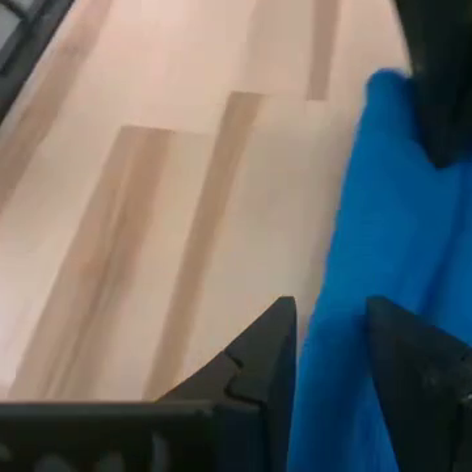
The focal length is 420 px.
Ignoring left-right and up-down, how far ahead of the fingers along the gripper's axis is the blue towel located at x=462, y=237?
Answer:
About 0.036 m.
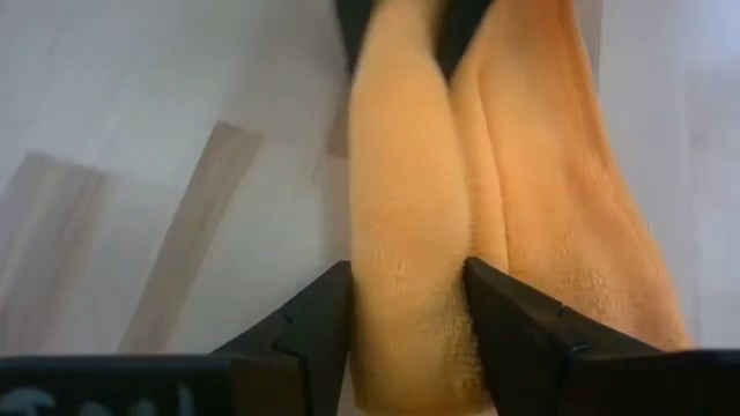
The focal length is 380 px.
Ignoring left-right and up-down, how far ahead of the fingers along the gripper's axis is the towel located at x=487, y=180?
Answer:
About 0.018 m.
